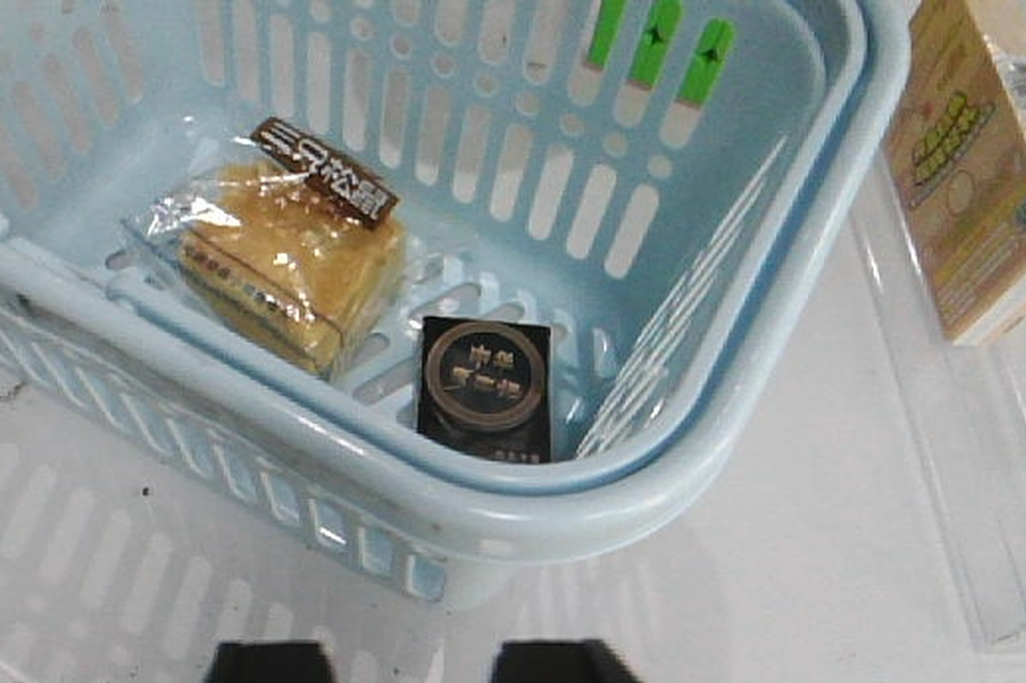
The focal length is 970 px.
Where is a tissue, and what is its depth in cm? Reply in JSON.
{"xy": [488, 385], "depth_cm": 39.6}
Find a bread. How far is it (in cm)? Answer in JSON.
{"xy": [284, 248], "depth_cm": 39.9}
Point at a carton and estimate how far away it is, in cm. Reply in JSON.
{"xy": [967, 169], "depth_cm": 43.1}
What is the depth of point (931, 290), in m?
0.458
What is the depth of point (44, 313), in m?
0.233
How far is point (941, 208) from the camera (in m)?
0.450
